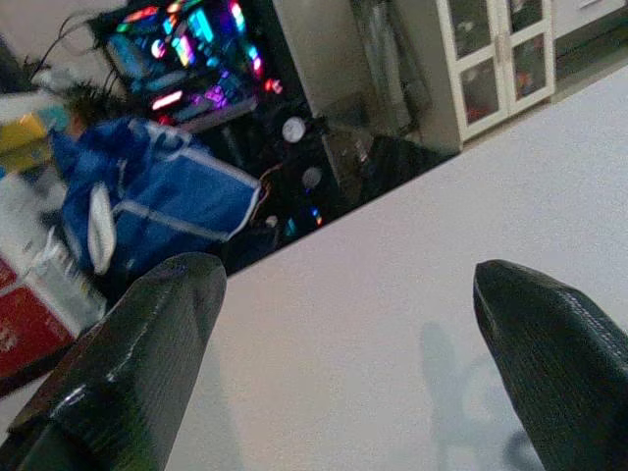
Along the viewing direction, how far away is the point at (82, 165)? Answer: Its depth is about 585 mm.
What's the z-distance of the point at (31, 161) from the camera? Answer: It's 639 mm away.
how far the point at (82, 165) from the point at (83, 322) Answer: roughly 230 mm
